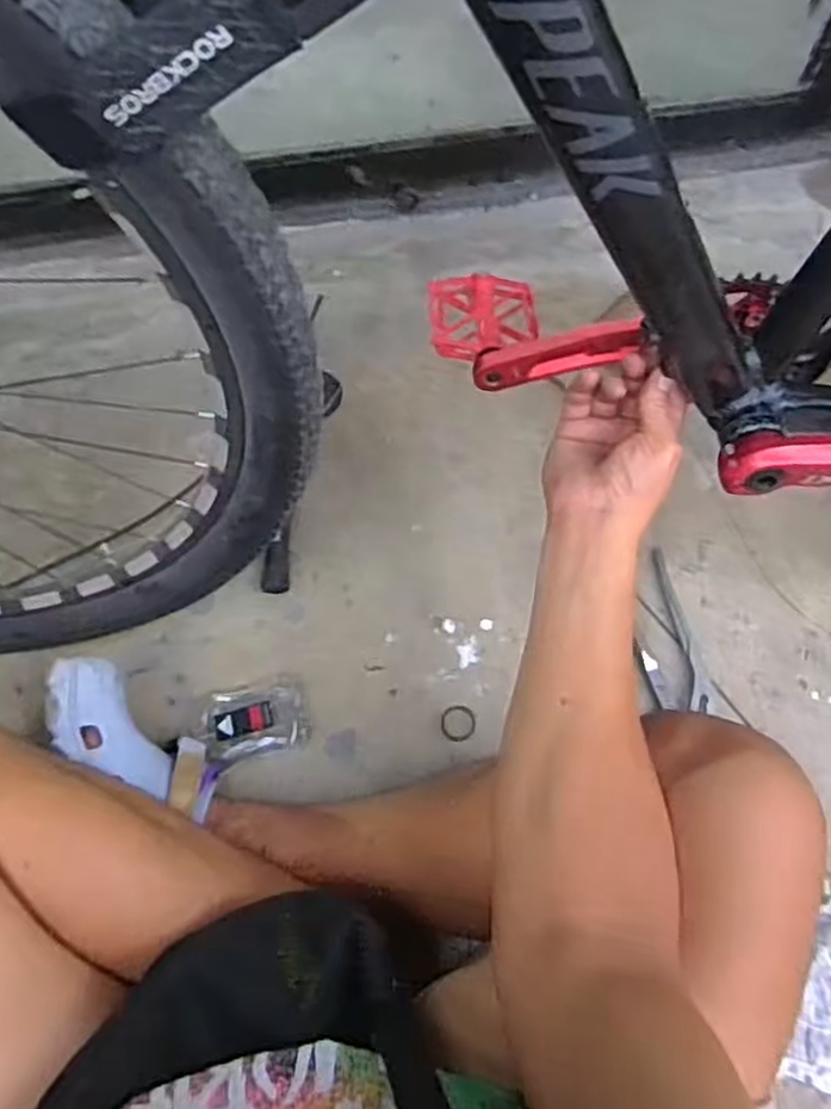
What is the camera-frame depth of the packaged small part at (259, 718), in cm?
75.6
